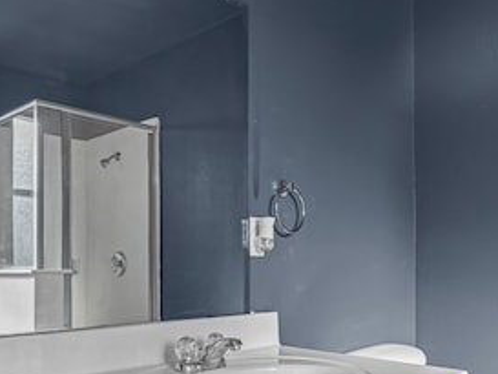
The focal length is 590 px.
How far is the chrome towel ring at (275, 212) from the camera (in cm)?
194.0
